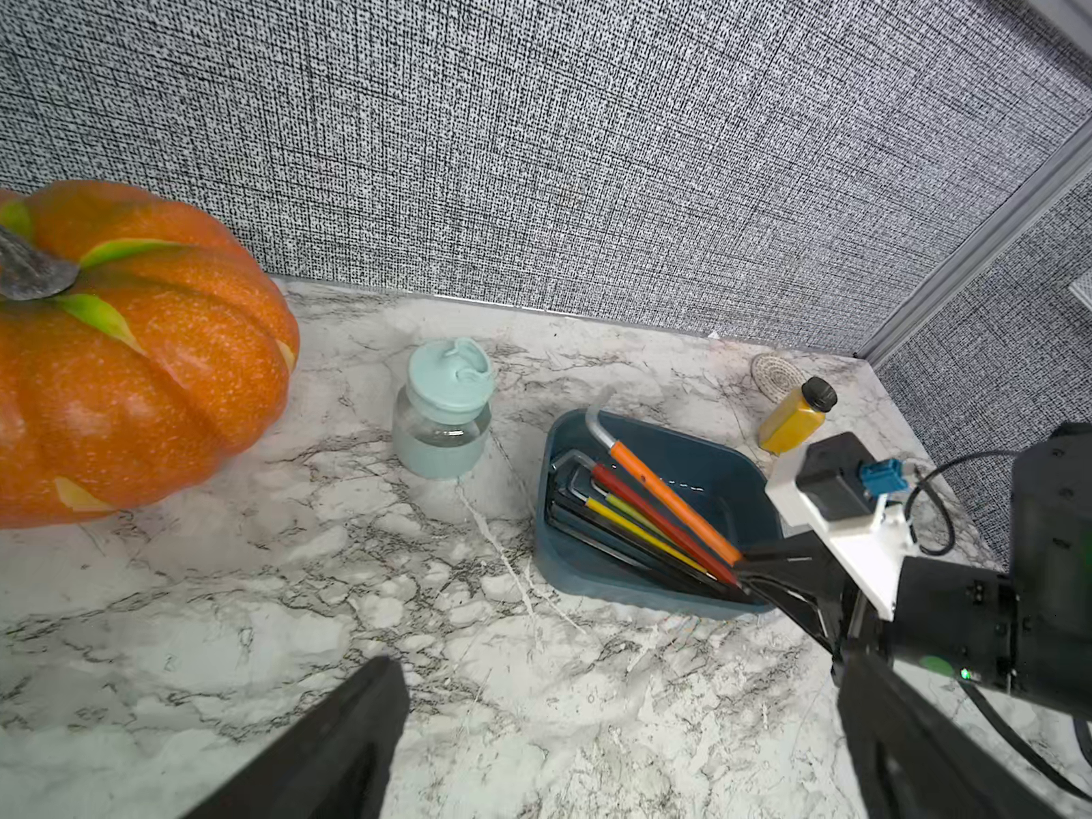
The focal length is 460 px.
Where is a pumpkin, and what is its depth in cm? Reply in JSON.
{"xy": [102, 353], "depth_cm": 24.7}
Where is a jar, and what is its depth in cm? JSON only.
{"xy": [443, 418], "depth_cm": 35.4}
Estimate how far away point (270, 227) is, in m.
0.467
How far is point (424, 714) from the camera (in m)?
0.315
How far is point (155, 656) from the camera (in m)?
0.280
